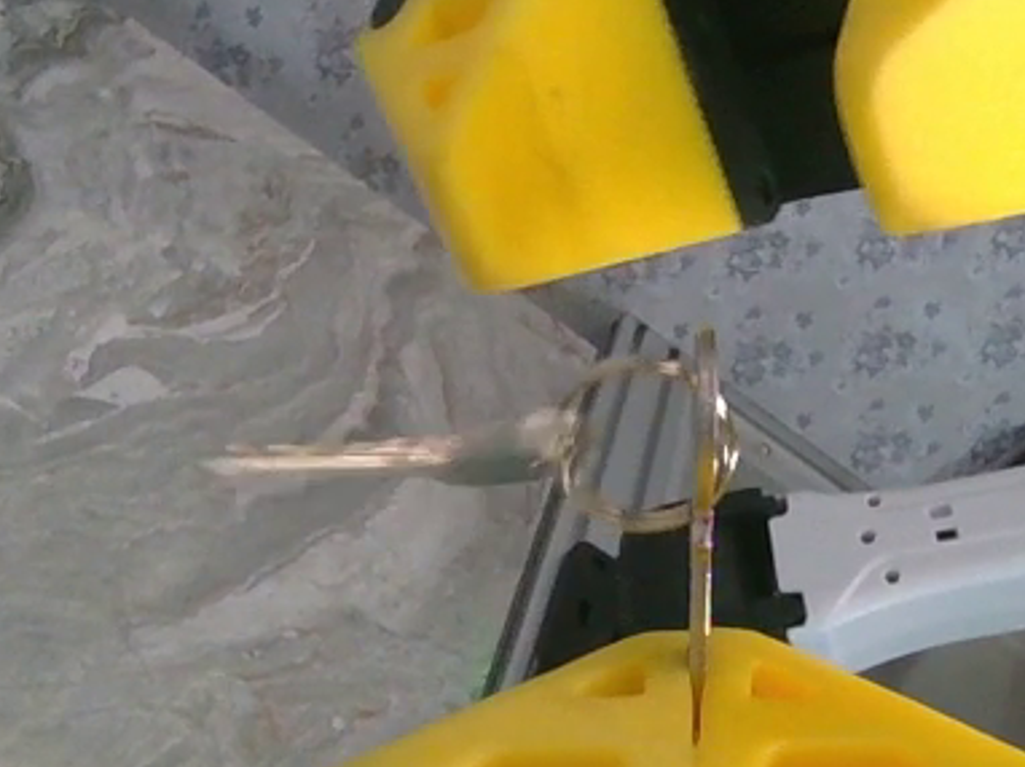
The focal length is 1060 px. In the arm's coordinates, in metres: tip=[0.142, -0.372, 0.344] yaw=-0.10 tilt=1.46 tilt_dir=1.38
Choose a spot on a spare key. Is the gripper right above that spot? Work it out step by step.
Spare key: at (385, 451)
Going straight down, the gripper lands: below the picture
Gap right in the picture ≈ 0.055 m
Gap up in the picture ≈ 0.308 m
Picture right, in the arm's axes = (cos(yaw), sin(yaw)) = (cos(-0.10), sin(-0.10)) = (0.995, -0.100)
Picture up, in the arm's axes = (-sin(yaw), cos(yaw)) = (0.100, 0.995)
Move = gap right × picture right + gap up × picture up = 0.055 × (0.995, -0.100) + 0.308 × (0.100, 0.995) = (0.086, 0.301) m
New position = tip + move = (0.142, -0.372) + (0.086, 0.301) = (0.228, -0.071) m
Length of the move = √(0.086² + 0.301²) = 0.313 m
Lined up (within 0.02 m)? 0.313 ≥ 0.02, so no
